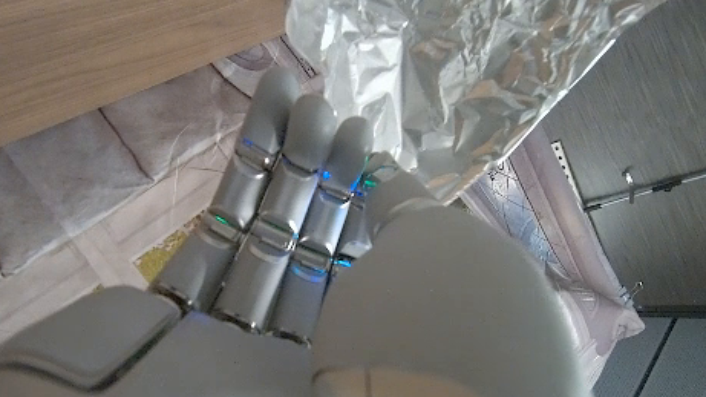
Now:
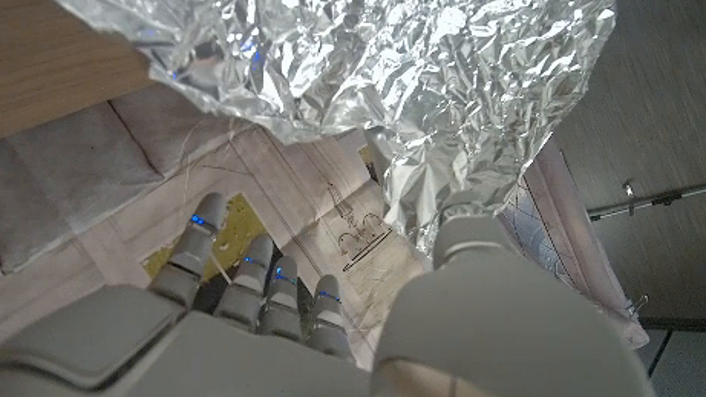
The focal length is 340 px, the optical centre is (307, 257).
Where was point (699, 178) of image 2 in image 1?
[699, 163]
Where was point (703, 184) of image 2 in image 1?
[704, 169]
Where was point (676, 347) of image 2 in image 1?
[680, 334]
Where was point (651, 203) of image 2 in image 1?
[651, 190]
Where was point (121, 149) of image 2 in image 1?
[112, 154]
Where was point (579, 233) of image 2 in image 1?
[571, 222]
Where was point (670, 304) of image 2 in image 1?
[673, 291]
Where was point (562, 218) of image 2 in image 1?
[553, 207]
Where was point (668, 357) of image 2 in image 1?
[672, 346]
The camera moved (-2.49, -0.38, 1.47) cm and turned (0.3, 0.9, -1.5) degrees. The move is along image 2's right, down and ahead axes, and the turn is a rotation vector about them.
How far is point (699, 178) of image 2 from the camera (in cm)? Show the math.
In image 1: (699, 163)
Lens distortion: small, but non-square pixels can throw off triangulation
Depth ≈ 129.7 cm
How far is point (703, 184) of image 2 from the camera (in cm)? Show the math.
In image 1: (704, 169)
Lens distortion: small, but non-square pixels can throw off triangulation
Depth ≈ 129.9 cm
